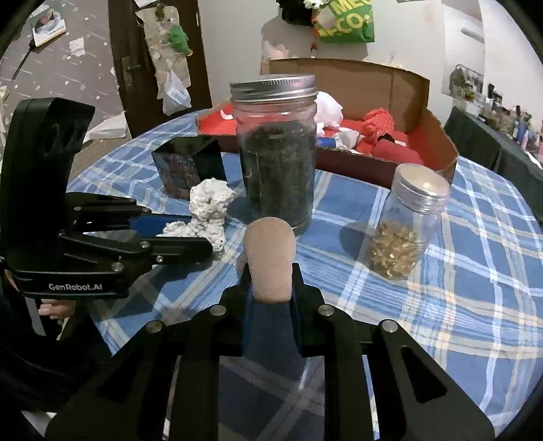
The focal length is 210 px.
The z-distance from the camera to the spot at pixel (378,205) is 7.8 inches.
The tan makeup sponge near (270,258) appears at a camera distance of 4.0 inches.
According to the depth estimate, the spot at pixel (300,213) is 6.5 inches from the camera.
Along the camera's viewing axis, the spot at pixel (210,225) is 5.9 inches out.
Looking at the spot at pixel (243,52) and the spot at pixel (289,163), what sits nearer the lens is the spot at pixel (289,163).
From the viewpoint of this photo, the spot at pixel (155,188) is 10.1 inches away.
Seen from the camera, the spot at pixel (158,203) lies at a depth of 9.0 inches.
